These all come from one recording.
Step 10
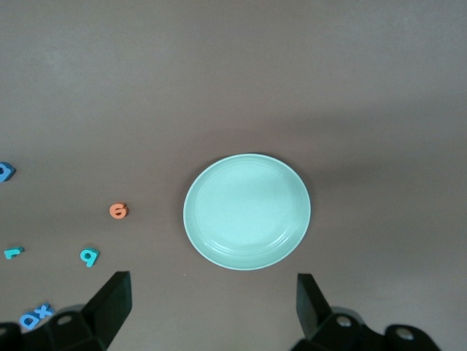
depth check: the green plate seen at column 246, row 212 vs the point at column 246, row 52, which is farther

Farther: the green plate seen at column 246, row 212

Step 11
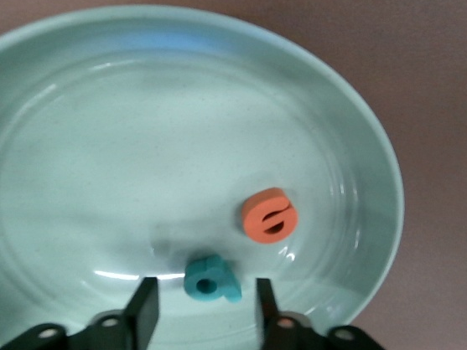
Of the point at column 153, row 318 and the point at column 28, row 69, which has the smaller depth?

The point at column 28, row 69, I think.

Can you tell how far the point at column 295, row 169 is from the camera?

About 143mm from the camera.

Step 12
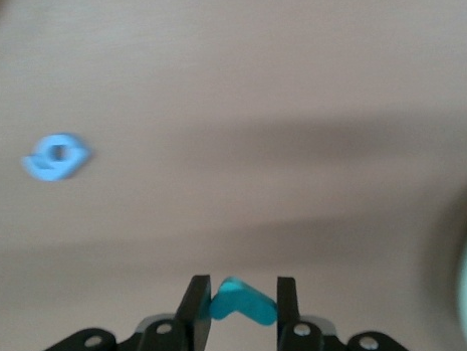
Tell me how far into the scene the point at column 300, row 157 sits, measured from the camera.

The depth is 259mm.

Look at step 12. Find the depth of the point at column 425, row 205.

It's roughly 267mm from the lens.

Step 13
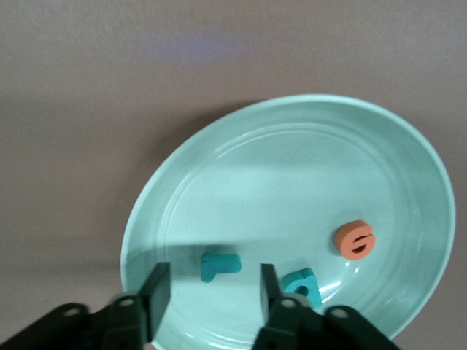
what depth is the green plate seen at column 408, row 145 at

It's roughly 154mm from the lens.

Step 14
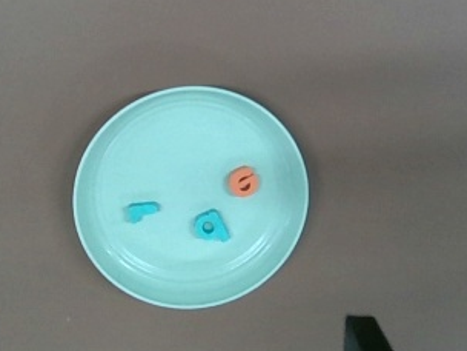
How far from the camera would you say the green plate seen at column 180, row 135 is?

Close to 505mm.

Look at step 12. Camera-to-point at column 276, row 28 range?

I'd estimate 238mm.

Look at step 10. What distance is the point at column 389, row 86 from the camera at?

That's 410mm.

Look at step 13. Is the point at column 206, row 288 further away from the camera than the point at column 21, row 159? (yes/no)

yes

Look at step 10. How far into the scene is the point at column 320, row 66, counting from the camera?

Close to 398mm.

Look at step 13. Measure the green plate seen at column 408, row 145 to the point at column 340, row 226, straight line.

Roughly 65mm in a straight line.

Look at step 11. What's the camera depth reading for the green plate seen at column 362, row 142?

It's about 122mm away.

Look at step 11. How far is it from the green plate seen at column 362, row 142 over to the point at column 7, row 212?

I'd say 152mm.

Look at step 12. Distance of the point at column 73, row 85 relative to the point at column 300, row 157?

Estimated: 150mm.

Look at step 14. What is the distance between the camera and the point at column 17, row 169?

I'd estimate 502mm.

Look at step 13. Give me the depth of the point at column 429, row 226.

It's about 178mm away.

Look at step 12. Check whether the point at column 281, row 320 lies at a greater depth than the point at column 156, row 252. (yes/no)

no

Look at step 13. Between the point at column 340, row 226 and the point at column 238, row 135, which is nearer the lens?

The point at column 238, row 135 is closer to the camera.

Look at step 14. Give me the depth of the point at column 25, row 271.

I'd estimate 533mm.

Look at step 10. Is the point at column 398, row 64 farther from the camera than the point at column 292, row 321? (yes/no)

no

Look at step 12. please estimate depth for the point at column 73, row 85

Close to 246mm.

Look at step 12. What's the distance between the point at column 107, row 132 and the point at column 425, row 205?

Around 223mm, point to point.

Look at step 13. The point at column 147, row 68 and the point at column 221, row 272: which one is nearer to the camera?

the point at column 147, row 68

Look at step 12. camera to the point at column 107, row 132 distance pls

254mm from the camera.

